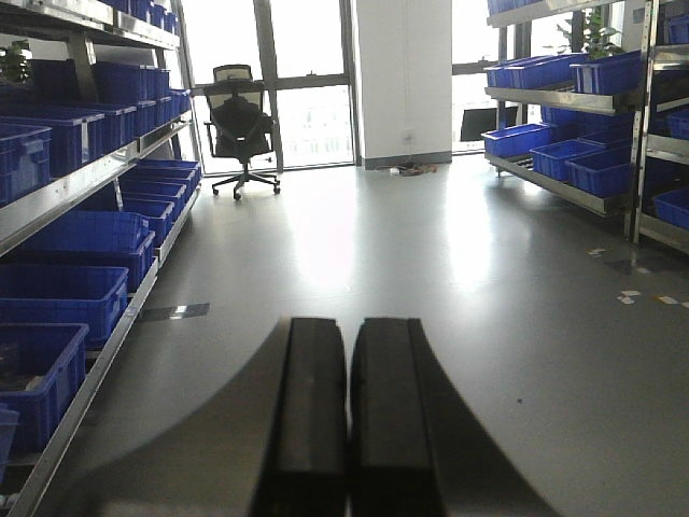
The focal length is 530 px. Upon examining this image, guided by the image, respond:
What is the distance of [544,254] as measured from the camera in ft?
9.073

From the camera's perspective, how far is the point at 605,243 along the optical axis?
9.405ft

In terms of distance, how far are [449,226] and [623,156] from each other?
1.093m

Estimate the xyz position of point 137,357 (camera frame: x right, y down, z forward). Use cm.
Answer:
(-74.2, 46.2, 201.1)

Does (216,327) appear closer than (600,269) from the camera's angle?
Yes

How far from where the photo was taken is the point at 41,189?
1316mm

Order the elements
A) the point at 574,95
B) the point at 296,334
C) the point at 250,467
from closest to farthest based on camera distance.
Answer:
the point at 250,467
the point at 296,334
the point at 574,95

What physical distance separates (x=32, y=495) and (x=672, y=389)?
67.75 inches

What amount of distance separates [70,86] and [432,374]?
2.593 meters

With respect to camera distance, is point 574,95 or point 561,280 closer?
point 561,280

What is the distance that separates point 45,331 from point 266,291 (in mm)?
1188

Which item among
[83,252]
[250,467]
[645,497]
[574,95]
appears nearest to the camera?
[250,467]

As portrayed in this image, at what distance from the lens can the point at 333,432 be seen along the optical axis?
0.082 meters

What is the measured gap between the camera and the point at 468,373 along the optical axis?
1776mm

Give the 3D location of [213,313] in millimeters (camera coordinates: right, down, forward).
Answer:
(-529, 349, 2332)

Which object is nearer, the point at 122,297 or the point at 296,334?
the point at 296,334

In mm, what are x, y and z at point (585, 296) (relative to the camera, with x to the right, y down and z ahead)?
(1058, 265, 2279)

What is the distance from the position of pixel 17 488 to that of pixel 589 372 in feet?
5.278

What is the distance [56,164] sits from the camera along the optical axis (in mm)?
1513

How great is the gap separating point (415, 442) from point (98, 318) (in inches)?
66.56

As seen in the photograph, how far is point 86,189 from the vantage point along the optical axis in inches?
66.16

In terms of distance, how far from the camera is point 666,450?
1386 mm

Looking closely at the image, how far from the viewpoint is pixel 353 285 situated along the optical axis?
2540mm
